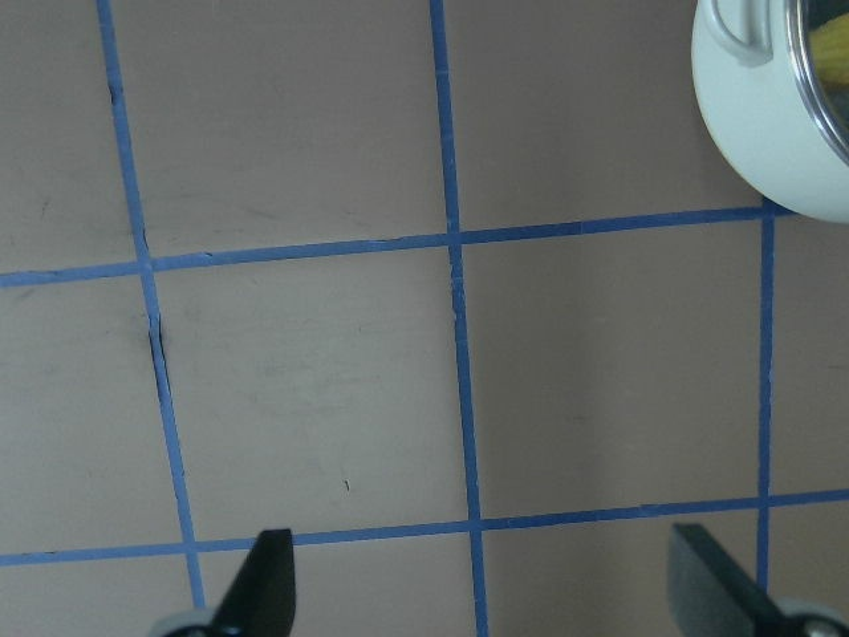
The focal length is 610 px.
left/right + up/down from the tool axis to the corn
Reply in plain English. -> 23.3 centimeters to the right and 20.5 centimeters up to line up with the corn.
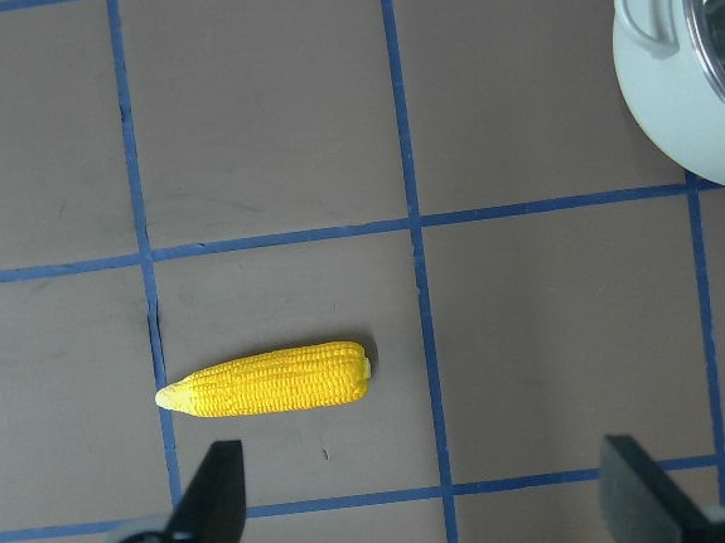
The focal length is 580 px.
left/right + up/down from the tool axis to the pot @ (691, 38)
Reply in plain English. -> 18.8 centimeters to the right and 16.3 centimeters up to line up with the pot.
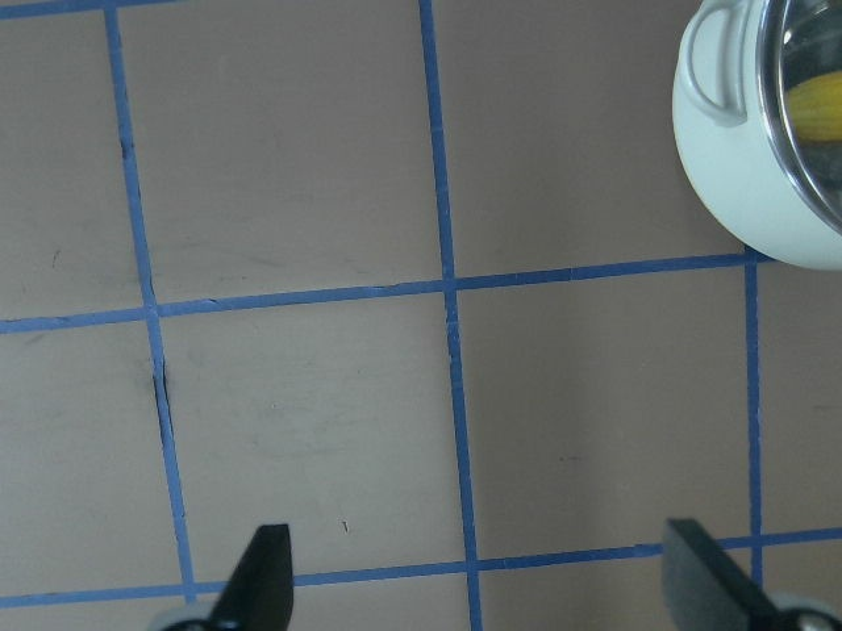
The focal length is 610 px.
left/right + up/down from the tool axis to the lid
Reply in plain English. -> 25.1 centimeters to the right and 22.5 centimeters up to line up with the lid.
